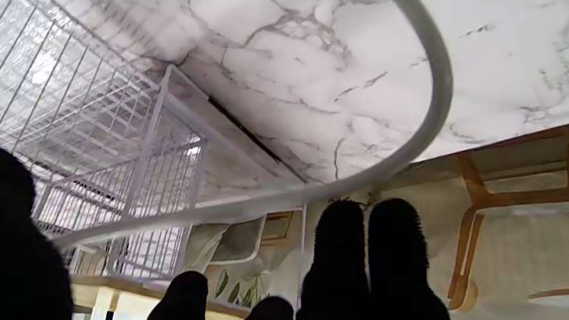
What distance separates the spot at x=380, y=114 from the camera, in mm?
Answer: Roughly 340mm from the viewpoint.
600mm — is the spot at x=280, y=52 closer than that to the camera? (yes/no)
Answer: yes
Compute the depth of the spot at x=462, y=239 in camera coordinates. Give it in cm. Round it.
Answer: 55cm.
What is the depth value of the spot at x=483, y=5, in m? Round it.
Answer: The spot at x=483, y=5 sits about 0.24m away.
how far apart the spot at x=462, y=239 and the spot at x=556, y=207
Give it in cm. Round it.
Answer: Just about 11cm.
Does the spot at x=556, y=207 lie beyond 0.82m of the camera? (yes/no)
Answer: no
